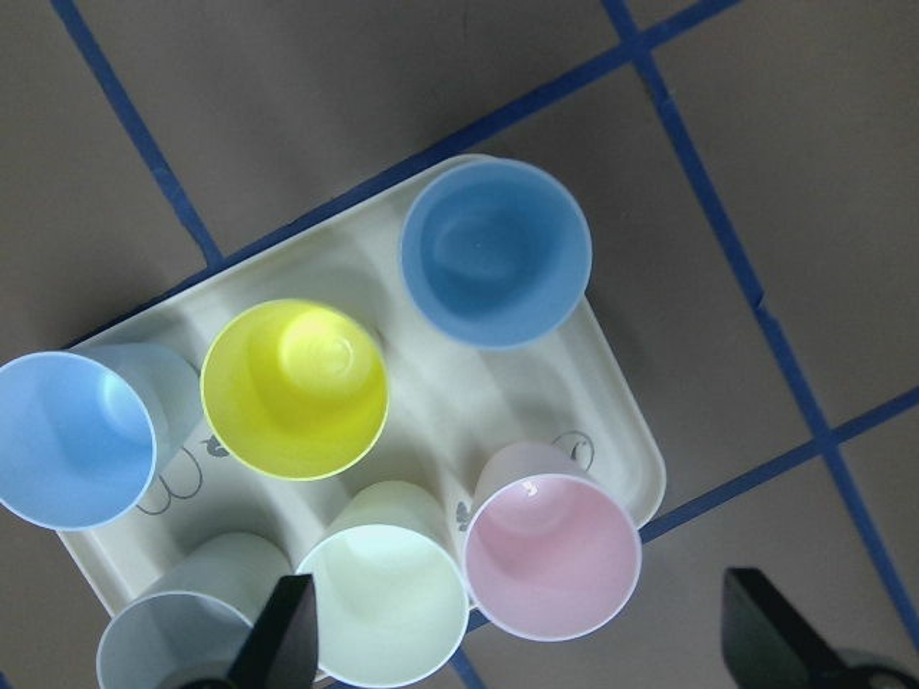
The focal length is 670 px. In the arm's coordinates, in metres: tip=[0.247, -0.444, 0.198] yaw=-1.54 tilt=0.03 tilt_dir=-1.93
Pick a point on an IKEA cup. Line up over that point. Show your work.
IKEA cup: pixel (94, 416)
Spot straight below the gripper: (481, 409)
Offset right in the picture: about -0.197 m
Offset up in the picture: about 0.004 m
Picture right, in the arm's axes = (cos(yaw), sin(yaw)) = (cos(-1.54), sin(-1.54)) = (0.031, -1.000)
Picture up, in the arm's axes = (-sin(yaw), cos(yaw)) = (1.000, 0.031)
Move = offset right * picture right + offset up * picture up = -0.197 * (0.031, -1.000) + 0.004 * (1.000, 0.031) = (-0.002, 0.197) m
New position = tip + move = (0.247, -0.444) + (-0.002, 0.197) = (0.245, -0.247) m
Length of the move = sqrt((-0.002)^2 + 0.197^2) = 0.197 m
Lined up before moving (within 0.02 m)? 0.197 >= 0.02, so no
